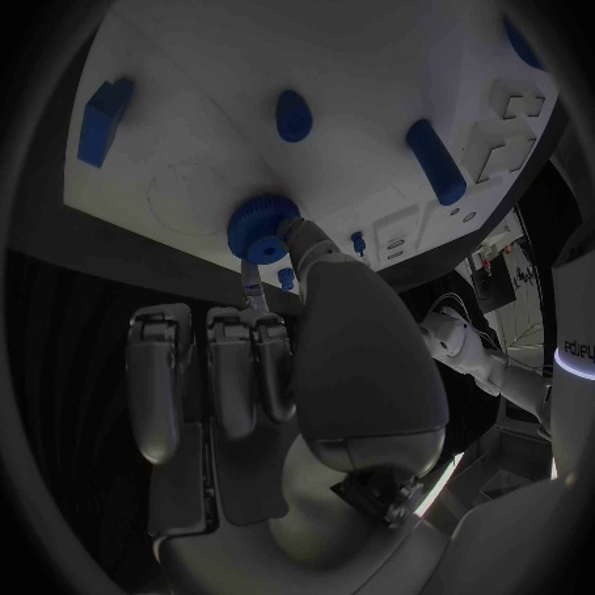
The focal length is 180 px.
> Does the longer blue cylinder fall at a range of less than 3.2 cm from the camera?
No.
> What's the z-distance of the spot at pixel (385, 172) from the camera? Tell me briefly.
The depth is 9.3 cm.
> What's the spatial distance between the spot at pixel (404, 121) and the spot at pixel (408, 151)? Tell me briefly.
2.1 cm
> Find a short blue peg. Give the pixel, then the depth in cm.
(294, 114), 4.7 cm
